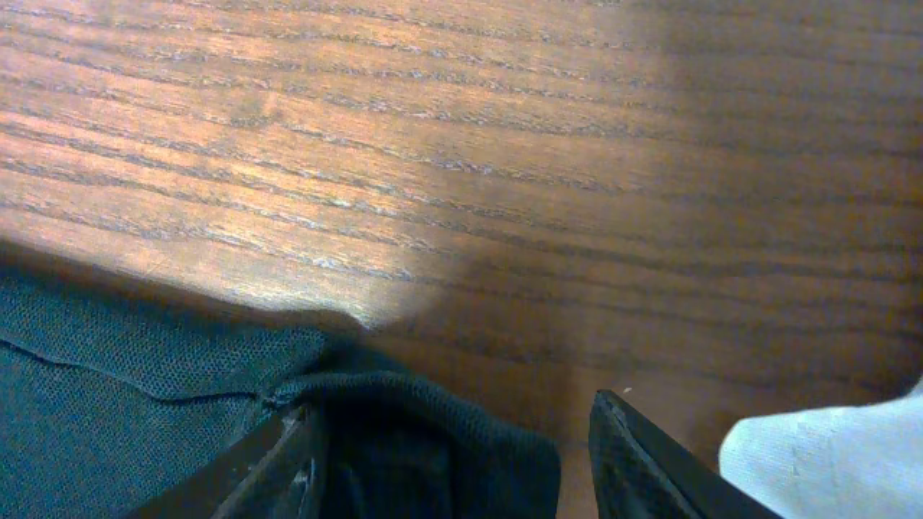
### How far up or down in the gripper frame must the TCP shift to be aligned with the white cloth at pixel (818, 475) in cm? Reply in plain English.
It's 0.4 cm down.

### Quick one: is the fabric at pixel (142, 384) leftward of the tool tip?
Yes

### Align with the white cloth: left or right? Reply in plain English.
The white cloth? right.

